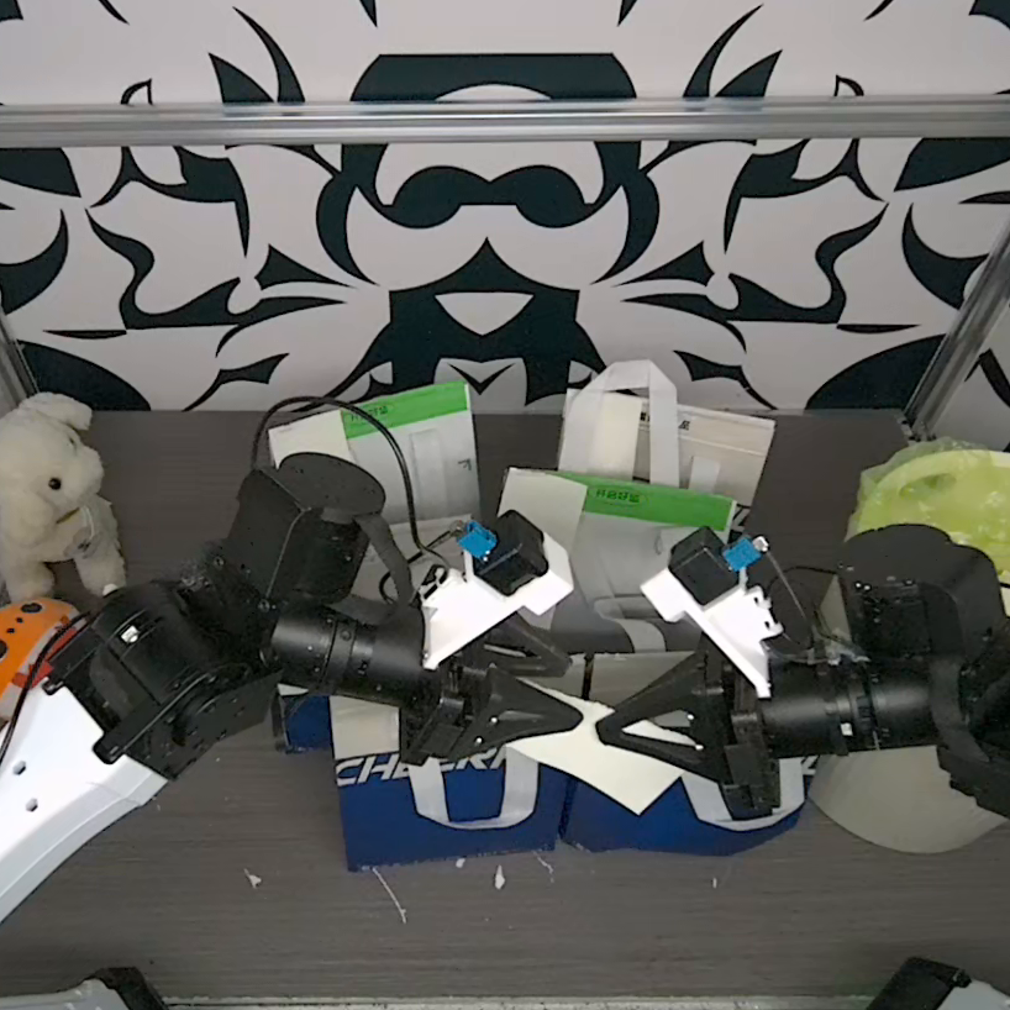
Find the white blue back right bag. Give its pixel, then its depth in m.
(622, 420), 0.894 m
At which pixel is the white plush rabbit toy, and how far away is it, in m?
(46, 475), 0.929 m
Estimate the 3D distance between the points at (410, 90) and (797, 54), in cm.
38.7
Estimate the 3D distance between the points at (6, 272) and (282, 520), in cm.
85.6
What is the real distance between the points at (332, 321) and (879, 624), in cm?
84.3
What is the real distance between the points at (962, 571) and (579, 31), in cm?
69.3
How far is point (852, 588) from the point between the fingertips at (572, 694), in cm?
17.3
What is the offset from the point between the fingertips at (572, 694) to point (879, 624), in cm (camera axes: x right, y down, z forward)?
14.1, -5.4, -9.4
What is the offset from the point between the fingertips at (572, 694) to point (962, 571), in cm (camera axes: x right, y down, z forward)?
16.8, -8.2, -12.0
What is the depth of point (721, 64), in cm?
94.1
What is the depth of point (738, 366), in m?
1.245
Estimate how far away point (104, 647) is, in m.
0.439
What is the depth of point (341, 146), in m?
1.007
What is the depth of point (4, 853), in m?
0.402
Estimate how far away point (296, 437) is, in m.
0.876
